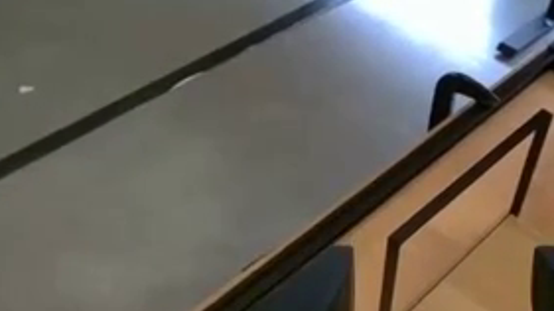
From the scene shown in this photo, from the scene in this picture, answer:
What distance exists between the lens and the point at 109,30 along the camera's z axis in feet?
7.88

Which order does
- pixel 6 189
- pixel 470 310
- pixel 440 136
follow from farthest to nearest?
pixel 6 189 > pixel 440 136 > pixel 470 310

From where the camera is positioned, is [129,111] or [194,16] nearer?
[129,111]

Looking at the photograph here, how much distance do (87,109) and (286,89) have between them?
0.62 meters

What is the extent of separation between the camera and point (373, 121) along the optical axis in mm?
2011

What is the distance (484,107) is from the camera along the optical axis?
0.76 metres

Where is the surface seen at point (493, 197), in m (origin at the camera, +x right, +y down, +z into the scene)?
(0.241, 0.047, 0.681)

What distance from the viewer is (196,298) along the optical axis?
5.148ft

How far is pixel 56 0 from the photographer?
254.4 cm

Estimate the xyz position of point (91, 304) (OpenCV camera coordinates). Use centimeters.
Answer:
(-42.3, 34.8, 157.4)

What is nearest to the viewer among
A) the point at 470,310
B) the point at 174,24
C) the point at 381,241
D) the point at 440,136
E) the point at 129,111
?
the point at 470,310

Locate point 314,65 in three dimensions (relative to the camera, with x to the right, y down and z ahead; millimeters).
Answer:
(137, -311, 2232)

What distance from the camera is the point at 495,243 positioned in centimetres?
58.1

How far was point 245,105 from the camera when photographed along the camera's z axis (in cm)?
208.7

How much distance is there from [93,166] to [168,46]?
605 mm

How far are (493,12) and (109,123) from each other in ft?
4.99

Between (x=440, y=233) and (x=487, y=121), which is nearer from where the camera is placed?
(x=440, y=233)

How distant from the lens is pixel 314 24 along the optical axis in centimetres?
243.2

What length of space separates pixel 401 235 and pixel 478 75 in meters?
1.89

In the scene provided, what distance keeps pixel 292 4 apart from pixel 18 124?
1.08 meters

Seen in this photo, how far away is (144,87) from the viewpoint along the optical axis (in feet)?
7.10

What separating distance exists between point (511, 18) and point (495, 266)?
6.977ft

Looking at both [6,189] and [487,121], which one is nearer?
[487,121]
